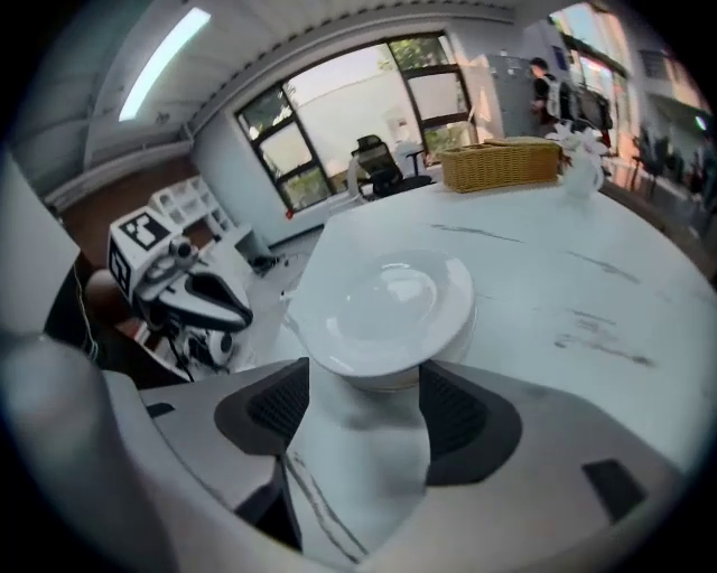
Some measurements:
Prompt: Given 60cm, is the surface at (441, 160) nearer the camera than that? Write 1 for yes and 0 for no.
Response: 1

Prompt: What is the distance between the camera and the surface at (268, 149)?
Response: About 221.0cm

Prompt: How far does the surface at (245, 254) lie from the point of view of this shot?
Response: About 298.8cm

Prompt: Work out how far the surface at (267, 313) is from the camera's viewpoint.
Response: About 162.9cm

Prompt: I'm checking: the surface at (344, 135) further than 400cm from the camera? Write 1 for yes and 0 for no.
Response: 0

